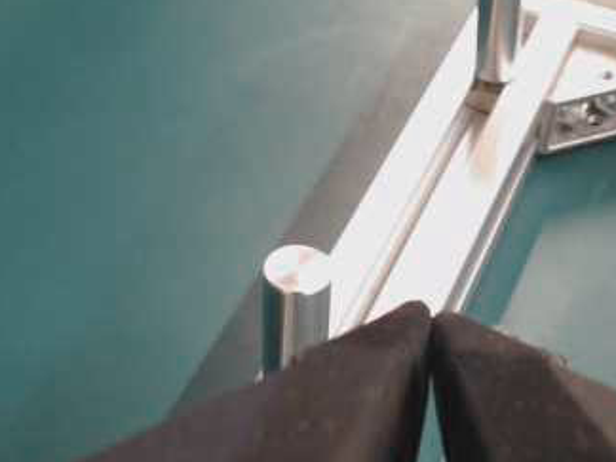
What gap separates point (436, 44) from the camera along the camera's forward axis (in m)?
0.38

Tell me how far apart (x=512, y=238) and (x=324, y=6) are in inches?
4.50

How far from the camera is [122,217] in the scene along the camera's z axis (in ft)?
1.05

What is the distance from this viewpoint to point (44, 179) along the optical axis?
0.33m

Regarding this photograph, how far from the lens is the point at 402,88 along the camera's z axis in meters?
0.36

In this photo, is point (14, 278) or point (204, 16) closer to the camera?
point (14, 278)

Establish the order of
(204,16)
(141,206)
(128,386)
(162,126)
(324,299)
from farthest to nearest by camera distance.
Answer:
(204,16) > (162,126) > (141,206) > (128,386) > (324,299)

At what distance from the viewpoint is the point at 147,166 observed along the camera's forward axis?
1.097 feet

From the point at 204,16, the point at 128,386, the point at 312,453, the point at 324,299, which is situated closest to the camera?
the point at 312,453

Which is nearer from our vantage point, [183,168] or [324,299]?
[324,299]

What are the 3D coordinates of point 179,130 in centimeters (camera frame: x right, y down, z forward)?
(-3.6, -2.8, 34.5)

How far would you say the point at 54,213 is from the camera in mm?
320

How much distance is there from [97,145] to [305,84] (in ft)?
0.21

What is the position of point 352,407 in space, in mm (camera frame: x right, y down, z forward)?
(4, 15, 102)

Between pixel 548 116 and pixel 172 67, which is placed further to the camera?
pixel 172 67

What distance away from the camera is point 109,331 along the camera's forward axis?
0.29 m

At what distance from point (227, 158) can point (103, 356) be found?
7.5 cm

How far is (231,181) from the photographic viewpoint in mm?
330

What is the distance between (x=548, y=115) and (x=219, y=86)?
96mm

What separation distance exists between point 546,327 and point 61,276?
0.12 metres

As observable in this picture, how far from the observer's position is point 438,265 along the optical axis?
28.6cm

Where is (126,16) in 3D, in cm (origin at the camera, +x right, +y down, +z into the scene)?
(-5.6, -6.7, 38.4)

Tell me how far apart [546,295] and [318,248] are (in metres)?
0.06
